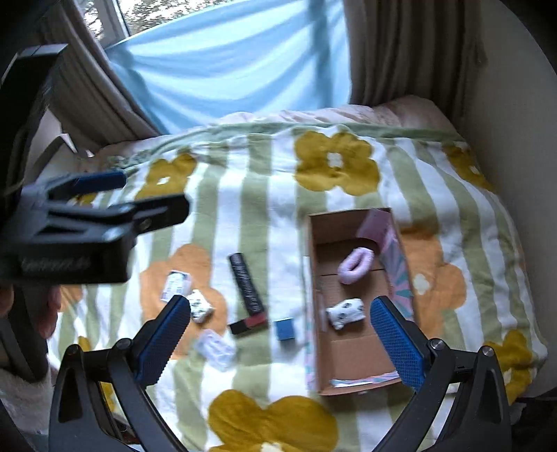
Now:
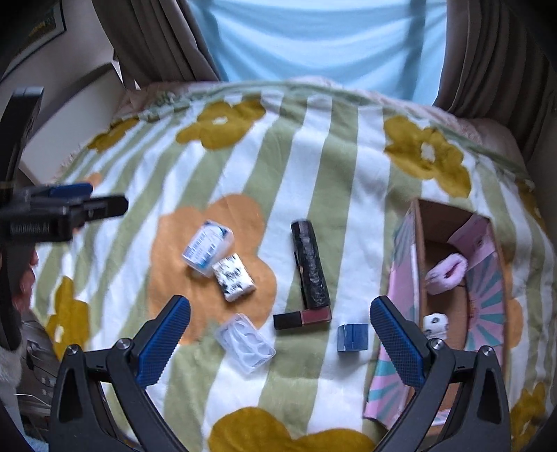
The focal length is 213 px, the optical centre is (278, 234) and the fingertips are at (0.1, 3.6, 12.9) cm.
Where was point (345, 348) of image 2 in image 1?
[280, 338]
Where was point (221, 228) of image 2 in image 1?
[182, 273]
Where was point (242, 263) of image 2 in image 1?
[202, 294]
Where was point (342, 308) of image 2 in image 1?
[275, 310]
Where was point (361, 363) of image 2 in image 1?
[298, 347]
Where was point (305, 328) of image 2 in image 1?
[253, 329]
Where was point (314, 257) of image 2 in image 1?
[247, 278]
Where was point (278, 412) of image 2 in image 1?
[247, 390]
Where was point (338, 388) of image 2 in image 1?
[286, 367]
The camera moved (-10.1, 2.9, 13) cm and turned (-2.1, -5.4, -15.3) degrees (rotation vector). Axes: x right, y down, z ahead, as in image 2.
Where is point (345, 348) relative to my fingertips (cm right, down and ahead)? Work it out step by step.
In image 1: (280, 338)
Lens distortion: too large to triangulate
Depth by eye ≈ 23.9 cm
Right of the camera ≈ 8.8 cm
Down from the camera ≈ 14.9 cm
Offset = (right, down, depth) − fingertips = (8.8, 14.9, 23.9) − (0.1, 3.6, 12.9) = (8.7, 11.3, 11.0) cm
Would closing now pinch that exact spot? no
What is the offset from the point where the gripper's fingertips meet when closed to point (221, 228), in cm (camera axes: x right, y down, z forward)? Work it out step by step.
In image 1: (182, 273)
Lens distortion: too large to triangulate
Depth by eye ≈ 34.5 cm
Right of the camera = (x − centre x) × depth / focal length = (221 − 278) × 34.5 / 213 = -9.2 cm
Down from the camera = (y − centre y) × depth / focal length = (228 − 234) × 34.5 / 213 = -1.0 cm
Offset = (right, down, depth) − fingertips = (-9.2, -1.0, 34.5) − (0.1, 3.6, 12.9) = (-9.3, -4.6, 21.6) cm
Would closing now pinch that exact spot? no
